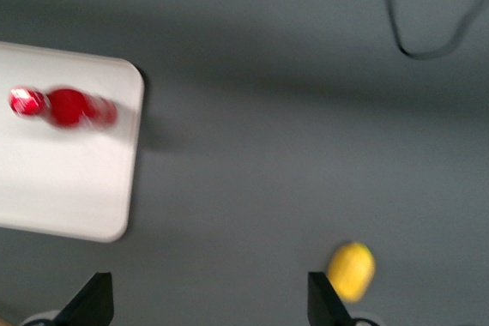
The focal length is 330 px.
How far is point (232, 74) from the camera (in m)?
0.482
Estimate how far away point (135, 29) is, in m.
0.477
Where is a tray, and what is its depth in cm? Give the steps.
Pixel: (35, 182)
Edge pixels: (24, 229), (49, 50)
Size in pixels = √((49 - 24)² + (229 - 50)²) = 181 px
Real size ≈ 26.9 cm
Depth = focal length · real size / size in pixels = 330 · 26.9 / 181 = 49.0 cm
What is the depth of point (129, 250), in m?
0.497
